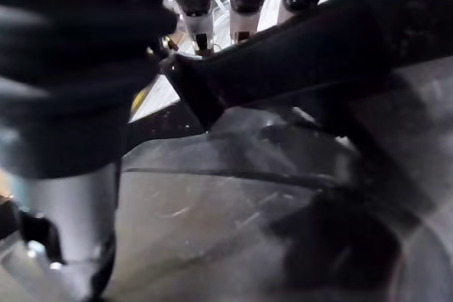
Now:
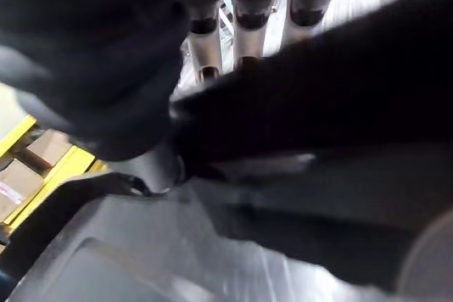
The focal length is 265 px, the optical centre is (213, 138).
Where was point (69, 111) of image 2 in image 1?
on the gripper
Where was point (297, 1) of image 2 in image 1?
on the gripper
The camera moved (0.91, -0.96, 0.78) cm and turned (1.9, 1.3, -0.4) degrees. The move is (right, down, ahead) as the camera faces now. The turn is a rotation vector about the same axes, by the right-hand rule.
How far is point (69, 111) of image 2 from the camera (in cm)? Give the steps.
In image 1: it moves with the camera, so can't triangulate
Depth ≈ 8.4 cm
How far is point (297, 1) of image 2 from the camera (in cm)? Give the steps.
In image 1: it moves with the camera, so can't triangulate
Depth ≈ 10.8 cm
